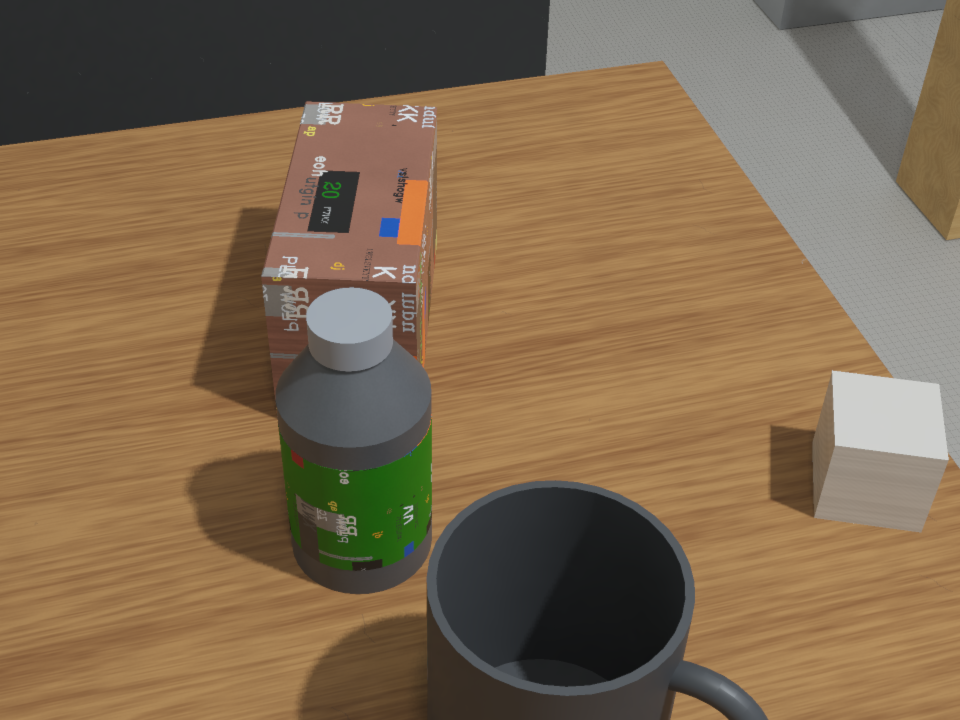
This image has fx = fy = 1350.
distance from the block @ (878, 451) to the box @ (355, 221)?
Answer: ~235 millimetres
Find the distance between the bottle @ (356, 447) and the camera.
Answer: Somewhere near 476 millimetres.
From this vantage point, how far off is point (863, 463)?
Answer: Its depth is about 541 millimetres.
How far is point (369, 459) to the bottle @ (356, 447)?
Answer: Close to 8 millimetres.
